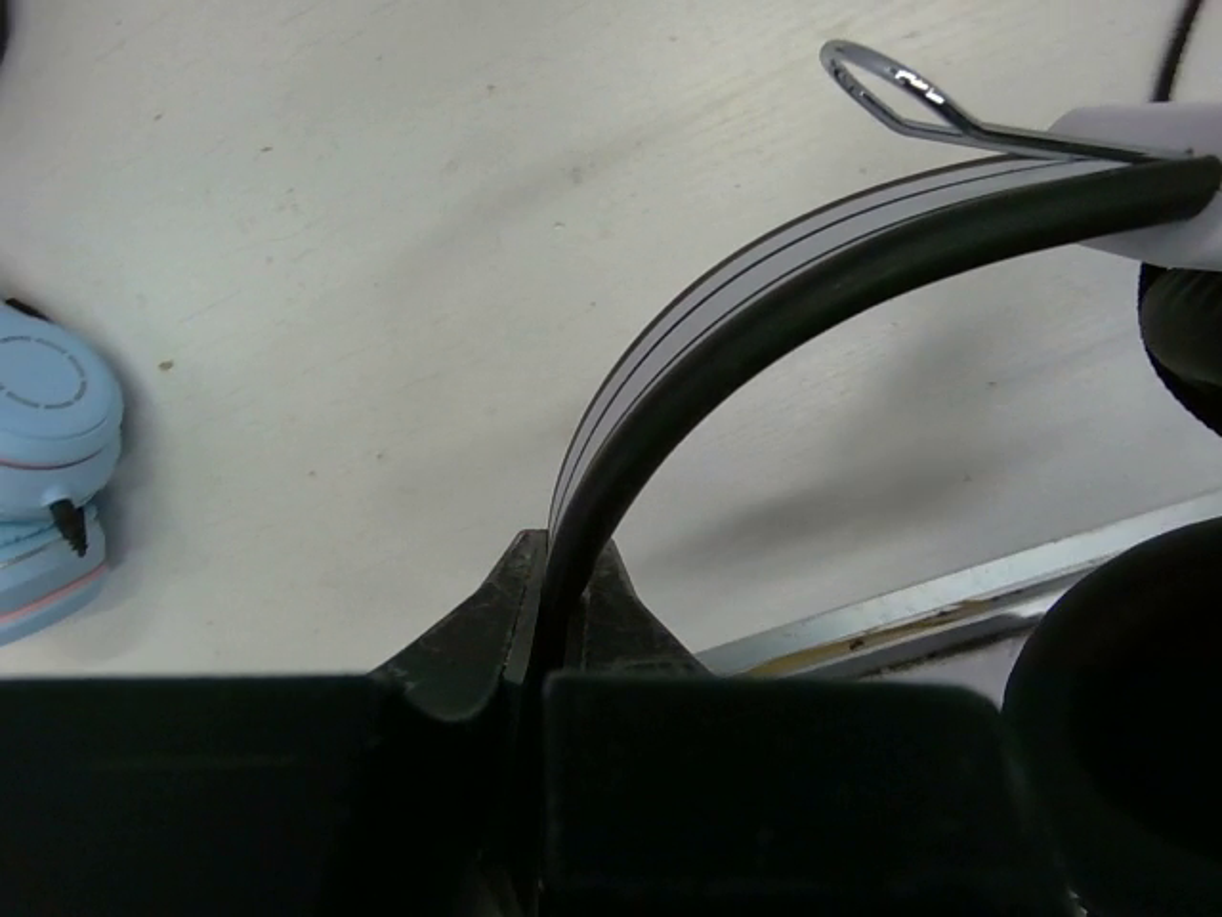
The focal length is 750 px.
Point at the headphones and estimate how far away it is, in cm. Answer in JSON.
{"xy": [62, 400], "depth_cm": 28.8}
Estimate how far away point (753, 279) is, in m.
0.104
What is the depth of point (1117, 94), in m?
0.252
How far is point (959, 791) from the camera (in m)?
0.031
